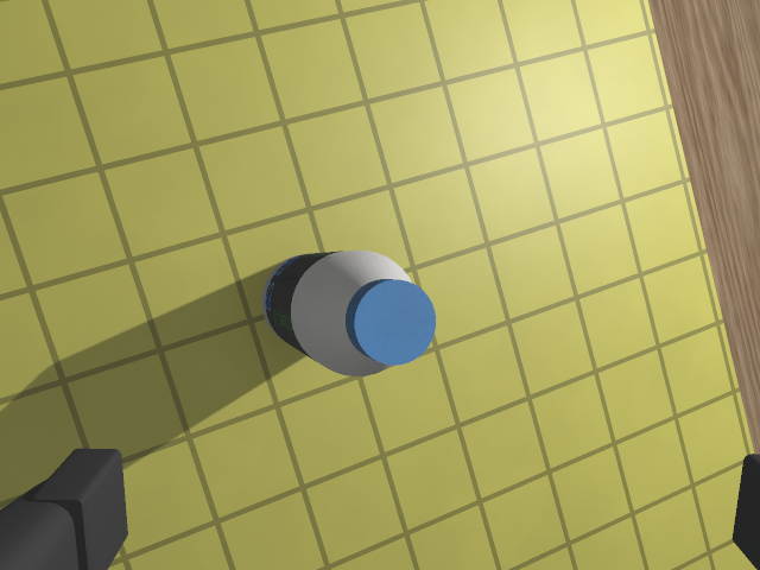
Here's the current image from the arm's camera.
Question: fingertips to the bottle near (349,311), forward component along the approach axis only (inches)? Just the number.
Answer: 5.2

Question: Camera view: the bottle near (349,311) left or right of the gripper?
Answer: left

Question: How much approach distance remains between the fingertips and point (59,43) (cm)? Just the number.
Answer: 26.6

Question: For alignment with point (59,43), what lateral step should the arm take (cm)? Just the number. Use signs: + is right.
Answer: -16.9

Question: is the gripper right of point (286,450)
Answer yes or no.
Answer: yes

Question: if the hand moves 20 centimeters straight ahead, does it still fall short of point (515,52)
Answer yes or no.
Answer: yes

